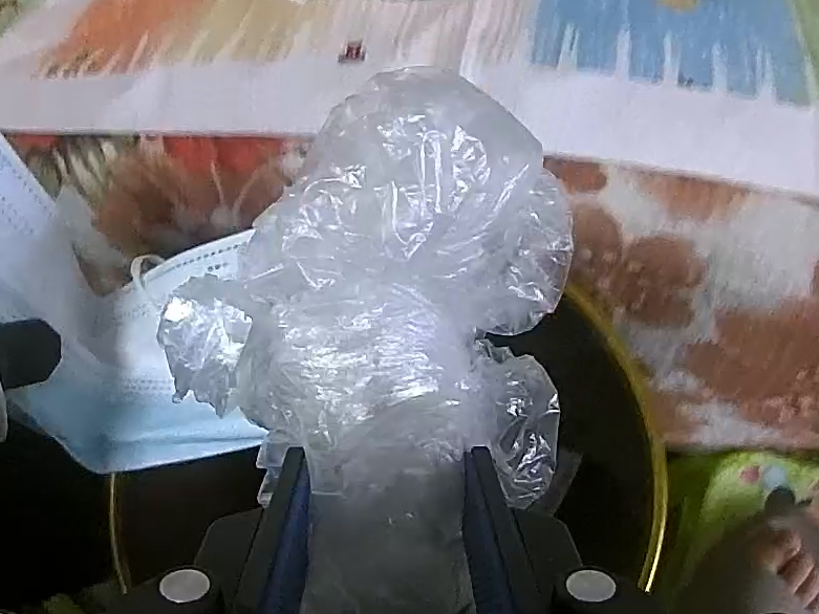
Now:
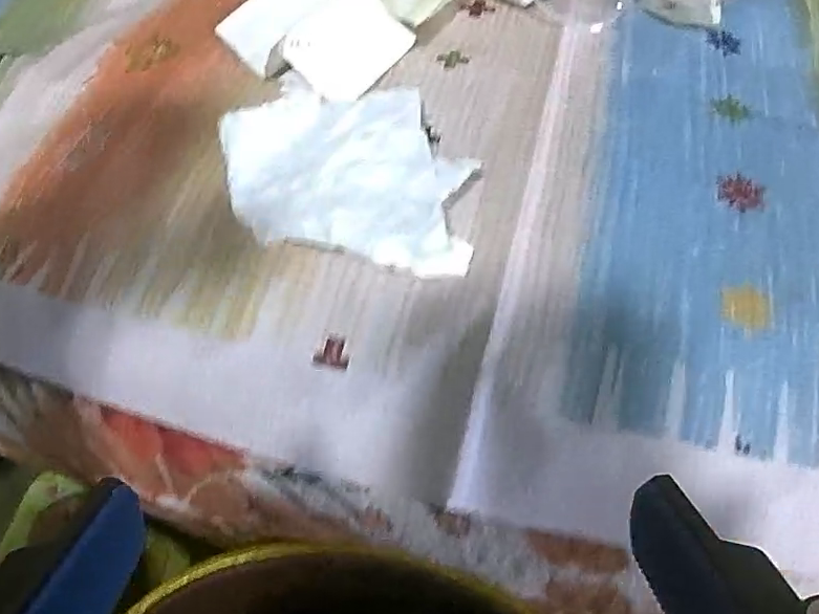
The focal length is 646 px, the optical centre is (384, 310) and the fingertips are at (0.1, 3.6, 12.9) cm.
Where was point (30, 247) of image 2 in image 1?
[100, 51]
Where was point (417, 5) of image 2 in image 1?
out of view
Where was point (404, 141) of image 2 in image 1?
out of view
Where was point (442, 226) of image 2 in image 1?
out of view
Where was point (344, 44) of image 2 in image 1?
out of view
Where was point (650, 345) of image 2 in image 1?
[600, 20]
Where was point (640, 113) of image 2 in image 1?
out of view
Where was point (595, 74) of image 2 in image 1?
out of view
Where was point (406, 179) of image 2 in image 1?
out of view
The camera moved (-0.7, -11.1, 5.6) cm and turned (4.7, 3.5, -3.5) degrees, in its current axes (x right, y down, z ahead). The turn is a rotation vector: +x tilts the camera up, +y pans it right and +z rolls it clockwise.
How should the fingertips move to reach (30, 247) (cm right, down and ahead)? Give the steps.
In image 1: (100, 51)
Lens distortion: too large to triangulate
Estimated depth ≈ 29.2 cm
Right of the camera ≈ -18.0 cm
Down from the camera ≈ -3.2 cm
Offset = (right, down, depth) − fingertips = (-18.0, -3.2, 29.2) − (0.1, 3.6, 12.9) = (-18.1, -6.8, 16.3) cm
Between the fingers? no
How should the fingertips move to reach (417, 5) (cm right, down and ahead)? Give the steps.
In image 1: out of view, so can't triangulate
Estimated depth ≈ 30.3 cm
Right of the camera ≈ 1.7 cm
Down from the camera ≈ -15.6 cm
Offset = (right, down, depth) − fingertips = (1.7, -15.6, 30.3) − (0.1, 3.6, 12.9) = (1.6, -19.2, 17.4) cm
Between the fingers? no
